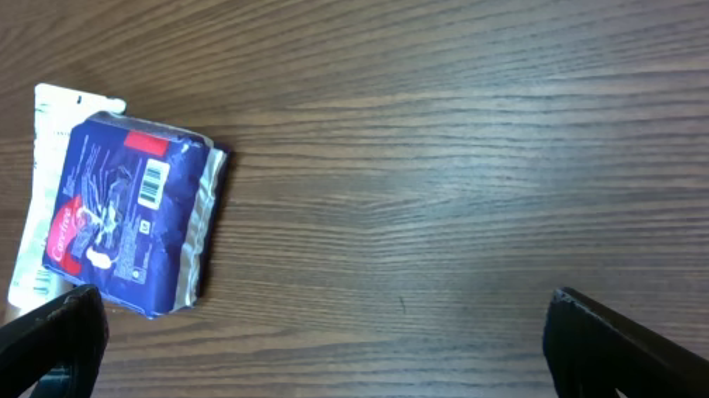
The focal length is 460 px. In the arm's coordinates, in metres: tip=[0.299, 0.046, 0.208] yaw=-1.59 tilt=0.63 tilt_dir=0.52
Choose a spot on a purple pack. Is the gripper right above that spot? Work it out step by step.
Purple pack: at (144, 172)
Spot straight below the gripper: (441, 228)
Error right in the image ≈ -0.197 m
Error up in the image ≈ 0.036 m
Image right, in the arm's axes = (cos(yaw), sin(yaw)) = (cos(-1.59), sin(-1.59)) = (-0.019, -1.000)
Image up, in the arm's axes = (-sin(yaw), cos(yaw)) = (1.000, -0.019)
Move = error right × image right + error up × image up = -0.197 × (-0.019, -1.000) + 0.036 × (1.000, -0.019) = (0.040, 0.196) m
New position = tip + move = (0.299, 0.046) + (0.040, 0.196) = (0.339, 0.242) m
Length of the move = √(0.040² + 0.196²) = 0.200 m
Lined up (within 0.02 m)? 0.200 ≥ 0.02, so no
